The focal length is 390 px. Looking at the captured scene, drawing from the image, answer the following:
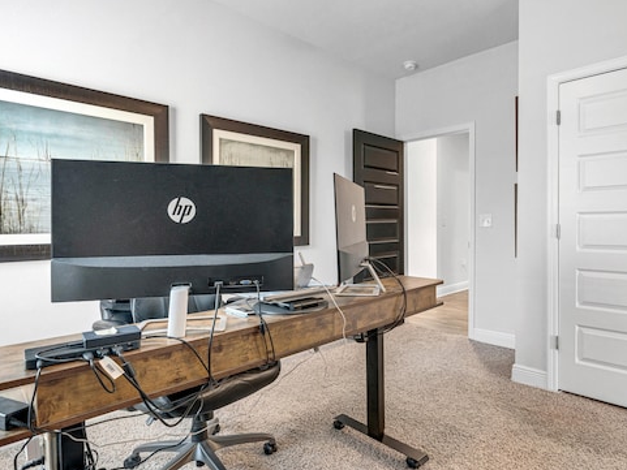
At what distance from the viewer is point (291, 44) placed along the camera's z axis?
3377mm

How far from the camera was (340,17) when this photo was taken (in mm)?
3020

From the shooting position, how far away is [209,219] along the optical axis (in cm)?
115

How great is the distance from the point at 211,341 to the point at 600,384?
95.7 inches

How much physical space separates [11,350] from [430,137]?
3800mm

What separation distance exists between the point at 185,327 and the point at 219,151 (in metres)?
1.99

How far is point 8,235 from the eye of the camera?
216 cm

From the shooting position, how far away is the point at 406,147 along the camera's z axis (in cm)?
435

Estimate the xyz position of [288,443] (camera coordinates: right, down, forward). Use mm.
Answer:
(-116, 1054, 2019)

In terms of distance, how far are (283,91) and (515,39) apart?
205 cm

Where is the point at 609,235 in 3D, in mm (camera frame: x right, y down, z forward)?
(1808, 1, 2224)

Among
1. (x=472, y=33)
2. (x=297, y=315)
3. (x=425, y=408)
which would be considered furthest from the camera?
(x=472, y=33)

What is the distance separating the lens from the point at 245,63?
122 inches

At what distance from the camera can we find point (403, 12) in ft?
9.50

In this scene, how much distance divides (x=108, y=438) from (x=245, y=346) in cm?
148

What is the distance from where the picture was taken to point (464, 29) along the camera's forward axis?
309 cm

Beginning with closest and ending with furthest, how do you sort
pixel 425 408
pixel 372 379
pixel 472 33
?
1. pixel 372 379
2. pixel 425 408
3. pixel 472 33

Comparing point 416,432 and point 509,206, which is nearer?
point 416,432

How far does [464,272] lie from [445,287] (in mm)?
652

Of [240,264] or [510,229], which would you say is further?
[510,229]

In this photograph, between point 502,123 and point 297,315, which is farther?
point 502,123

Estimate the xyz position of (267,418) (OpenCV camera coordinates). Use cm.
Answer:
(-25, 105, 229)

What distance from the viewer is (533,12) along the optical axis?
2.51 meters
